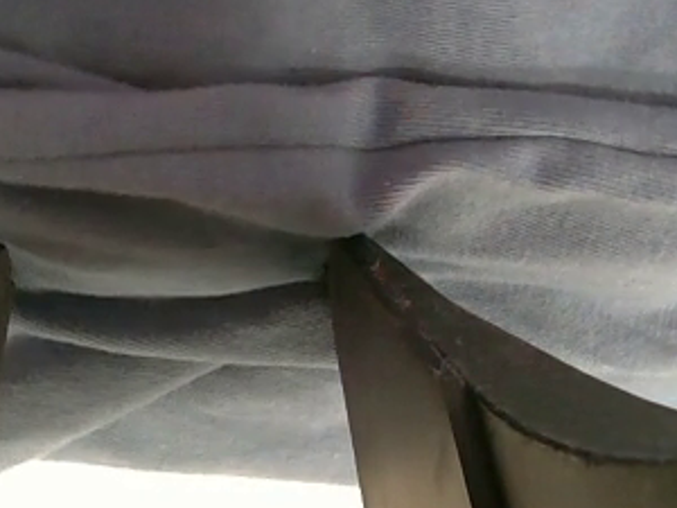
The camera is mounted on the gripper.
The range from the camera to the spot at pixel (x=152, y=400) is seventeen centimetres.
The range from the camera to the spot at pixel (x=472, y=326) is ten centimetres.
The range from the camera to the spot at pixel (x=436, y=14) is twelve centimetres.
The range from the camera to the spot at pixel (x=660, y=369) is eighteen centimetres.
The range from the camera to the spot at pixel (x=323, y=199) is thirteen centimetres.
